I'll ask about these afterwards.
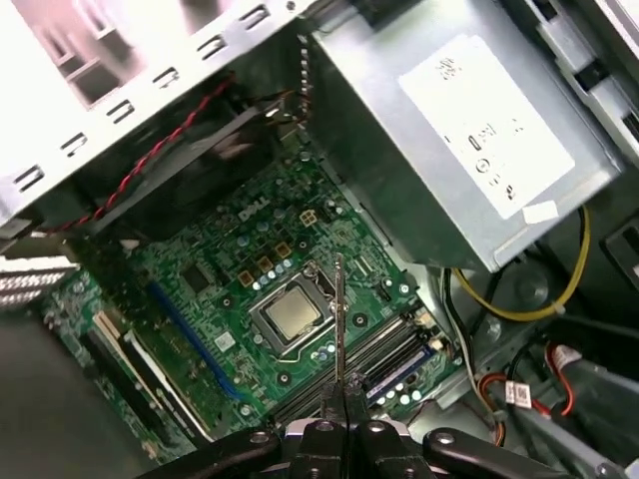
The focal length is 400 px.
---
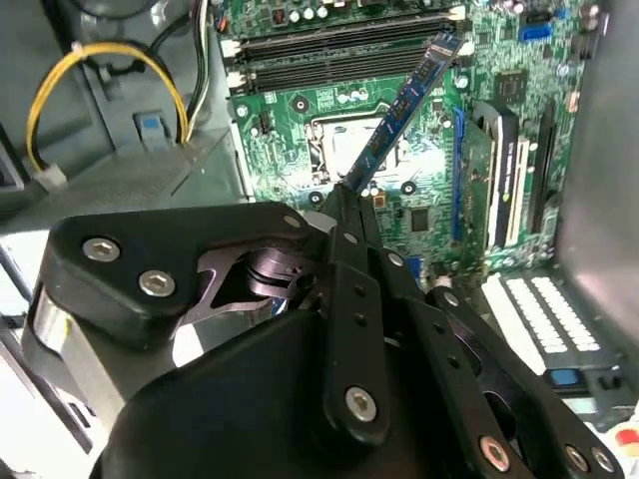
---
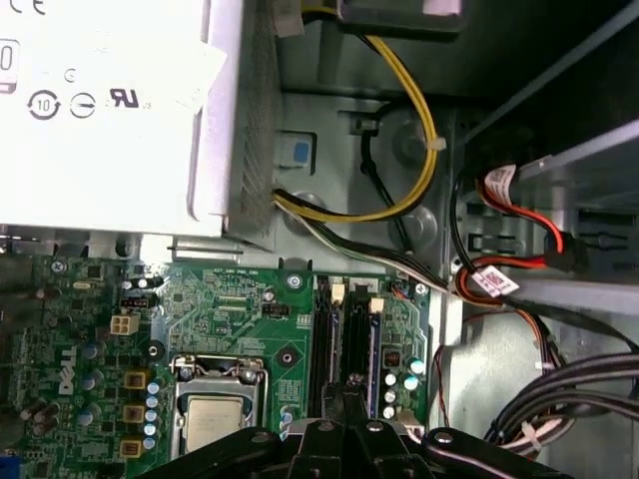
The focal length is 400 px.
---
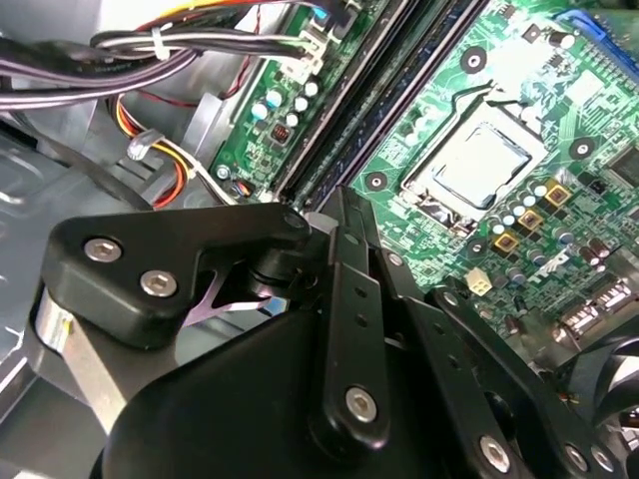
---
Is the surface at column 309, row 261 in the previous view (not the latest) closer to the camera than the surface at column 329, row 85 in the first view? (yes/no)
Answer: no
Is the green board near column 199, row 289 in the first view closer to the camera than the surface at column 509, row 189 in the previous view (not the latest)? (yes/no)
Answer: no
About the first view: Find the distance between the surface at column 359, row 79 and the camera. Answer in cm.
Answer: ~17.6 cm
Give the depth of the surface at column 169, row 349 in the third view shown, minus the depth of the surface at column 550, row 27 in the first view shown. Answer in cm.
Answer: 5.3 cm
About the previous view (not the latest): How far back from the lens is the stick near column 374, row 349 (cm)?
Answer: ~21.2 cm
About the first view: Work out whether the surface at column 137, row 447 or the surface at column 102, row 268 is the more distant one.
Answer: the surface at column 137, row 447
